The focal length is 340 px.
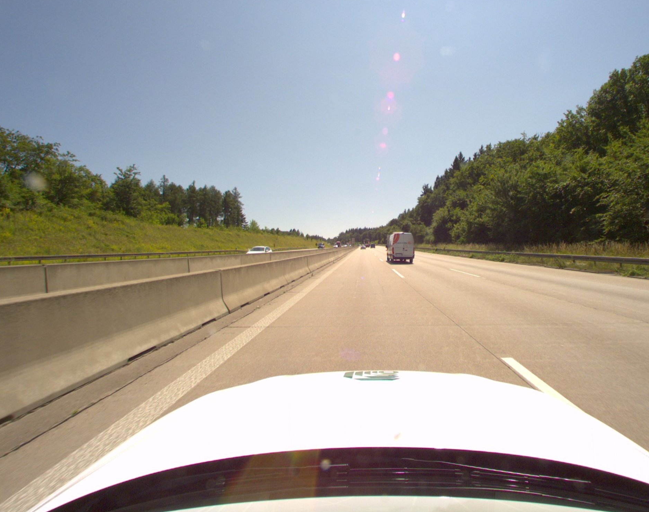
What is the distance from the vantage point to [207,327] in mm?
7001

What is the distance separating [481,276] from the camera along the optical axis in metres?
15.8

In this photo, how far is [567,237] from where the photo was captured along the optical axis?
26873 millimetres

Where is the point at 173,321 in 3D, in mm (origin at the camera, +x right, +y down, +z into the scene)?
(-2480, 1083, 6095)

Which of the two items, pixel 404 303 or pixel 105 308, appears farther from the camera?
pixel 404 303

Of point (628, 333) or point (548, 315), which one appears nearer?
point (628, 333)

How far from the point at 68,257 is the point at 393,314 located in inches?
1188

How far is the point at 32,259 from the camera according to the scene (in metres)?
26.3

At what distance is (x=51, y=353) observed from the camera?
3936 mm

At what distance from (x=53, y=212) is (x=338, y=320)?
4635 centimetres

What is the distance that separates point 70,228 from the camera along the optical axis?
40117 mm

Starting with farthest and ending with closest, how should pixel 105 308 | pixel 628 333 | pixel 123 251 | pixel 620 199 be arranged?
pixel 123 251, pixel 620 199, pixel 628 333, pixel 105 308

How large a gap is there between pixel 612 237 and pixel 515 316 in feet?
79.6

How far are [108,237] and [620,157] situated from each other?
5422 centimetres

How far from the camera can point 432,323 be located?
6.58 meters

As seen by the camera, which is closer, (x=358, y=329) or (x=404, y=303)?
(x=358, y=329)

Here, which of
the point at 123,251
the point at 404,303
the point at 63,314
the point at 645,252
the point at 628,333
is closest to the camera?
the point at 63,314

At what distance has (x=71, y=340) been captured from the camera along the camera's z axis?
4.14 metres

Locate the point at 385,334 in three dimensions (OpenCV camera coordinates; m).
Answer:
(1.12, 1.38, 5.97)

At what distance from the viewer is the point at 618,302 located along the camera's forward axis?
26.7 ft

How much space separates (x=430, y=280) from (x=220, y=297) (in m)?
9.82

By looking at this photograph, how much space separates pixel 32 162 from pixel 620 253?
308 feet

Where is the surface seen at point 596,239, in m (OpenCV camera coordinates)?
(21.33, -1.24, 23.82)
